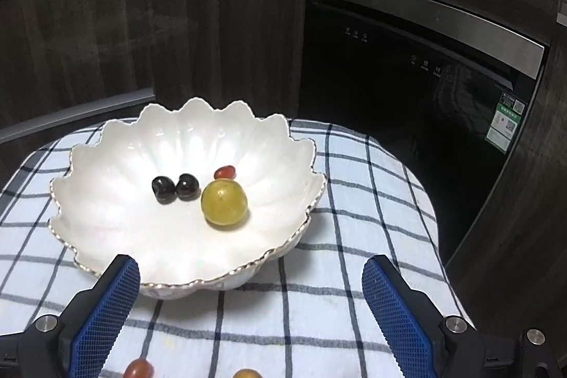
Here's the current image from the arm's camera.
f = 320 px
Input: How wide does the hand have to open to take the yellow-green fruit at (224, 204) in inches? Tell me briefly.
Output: Somewhere near 1.9 inches.
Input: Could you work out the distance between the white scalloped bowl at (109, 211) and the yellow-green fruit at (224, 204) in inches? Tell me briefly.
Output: About 5.6 inches.
